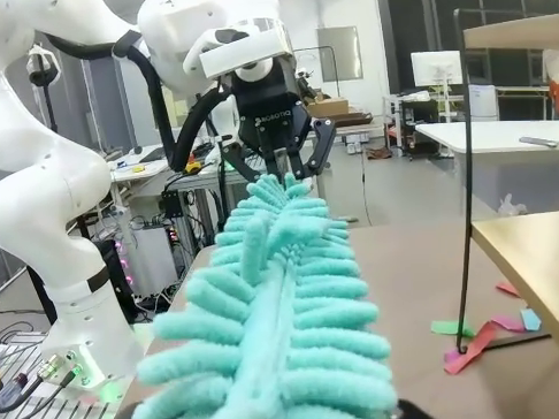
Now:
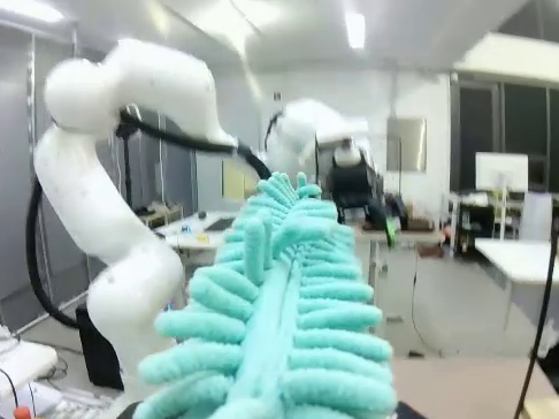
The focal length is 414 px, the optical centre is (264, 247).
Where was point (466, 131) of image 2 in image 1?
[399, 34]
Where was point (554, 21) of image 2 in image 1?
out of view
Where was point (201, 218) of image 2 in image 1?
[138, 152]
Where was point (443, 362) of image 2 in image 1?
[387, 227]
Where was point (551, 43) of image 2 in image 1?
out of view
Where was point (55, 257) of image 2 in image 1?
hidden
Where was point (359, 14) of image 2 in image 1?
out of view
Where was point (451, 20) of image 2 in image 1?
out of view
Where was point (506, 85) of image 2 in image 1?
out of view
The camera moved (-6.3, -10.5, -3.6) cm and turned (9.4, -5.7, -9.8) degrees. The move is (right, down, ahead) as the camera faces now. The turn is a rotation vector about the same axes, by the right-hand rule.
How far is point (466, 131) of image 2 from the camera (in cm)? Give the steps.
In image 1: (399, 34)
Lens distortion: too large to triangulate
Estimated depth ≈ 553.8 cm
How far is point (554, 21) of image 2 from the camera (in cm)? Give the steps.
In image 1: out of view, so can't triangulate
Estimated depth ≈ 421.6 cm
